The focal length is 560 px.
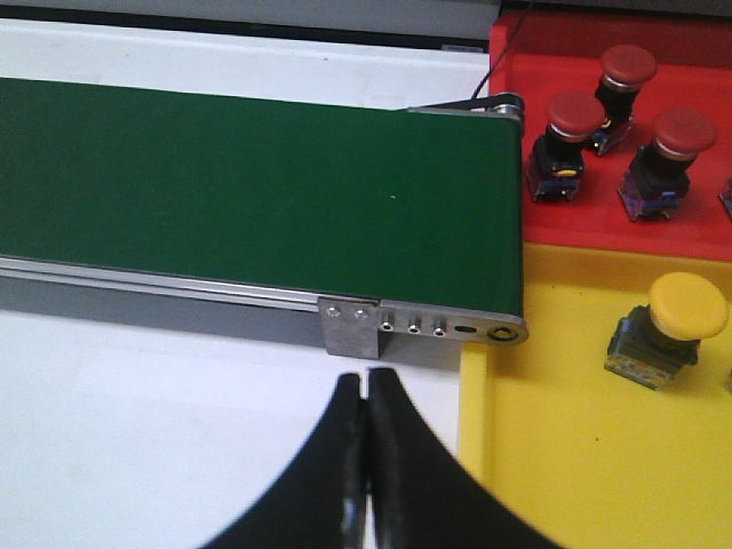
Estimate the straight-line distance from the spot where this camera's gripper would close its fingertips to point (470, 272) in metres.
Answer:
0.21

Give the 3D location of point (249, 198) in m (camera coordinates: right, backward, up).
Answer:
(-0.069, -0.347, 0.039)

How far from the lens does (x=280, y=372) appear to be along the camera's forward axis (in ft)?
1.18

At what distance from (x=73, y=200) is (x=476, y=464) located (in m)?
0.28

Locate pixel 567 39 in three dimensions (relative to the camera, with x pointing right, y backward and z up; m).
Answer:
(0.183, -0.507, 0.198)

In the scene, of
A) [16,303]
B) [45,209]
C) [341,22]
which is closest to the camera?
[45,209]

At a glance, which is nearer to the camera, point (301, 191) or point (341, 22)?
point (301, 191)

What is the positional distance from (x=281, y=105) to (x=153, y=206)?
113 mm

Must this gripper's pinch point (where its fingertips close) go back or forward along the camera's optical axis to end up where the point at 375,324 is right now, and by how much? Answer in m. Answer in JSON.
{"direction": "forward", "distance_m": 0.201}

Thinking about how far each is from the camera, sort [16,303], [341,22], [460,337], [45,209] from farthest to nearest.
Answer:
[341,22] > [16,303] > [45,209] > [460,337]

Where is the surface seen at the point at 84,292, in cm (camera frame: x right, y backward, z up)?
(-19.4, -39.6, -2.2)

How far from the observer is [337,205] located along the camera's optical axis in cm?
34.2

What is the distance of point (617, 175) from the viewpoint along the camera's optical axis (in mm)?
440

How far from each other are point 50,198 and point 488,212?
268 millimetres

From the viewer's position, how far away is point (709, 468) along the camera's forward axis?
31.7 cm

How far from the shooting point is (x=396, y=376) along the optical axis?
4.23 inches

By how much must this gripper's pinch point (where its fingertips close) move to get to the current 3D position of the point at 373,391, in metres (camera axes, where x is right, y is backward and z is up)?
(-0.001, 0.014, 0.008)

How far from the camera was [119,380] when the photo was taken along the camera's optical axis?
1.174 ft

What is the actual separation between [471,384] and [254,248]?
145 millimetres

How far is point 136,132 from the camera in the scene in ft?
1.25

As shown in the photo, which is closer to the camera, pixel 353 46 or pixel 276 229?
pixel 276 229

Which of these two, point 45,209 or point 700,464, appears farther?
point 45,209

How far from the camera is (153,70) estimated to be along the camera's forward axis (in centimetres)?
52.7

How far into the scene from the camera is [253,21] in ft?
1.80

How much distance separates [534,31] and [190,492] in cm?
45.8

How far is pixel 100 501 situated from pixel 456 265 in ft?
0.79

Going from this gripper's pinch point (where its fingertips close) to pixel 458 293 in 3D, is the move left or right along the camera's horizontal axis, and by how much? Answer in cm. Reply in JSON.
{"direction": "right", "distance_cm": 4.9}
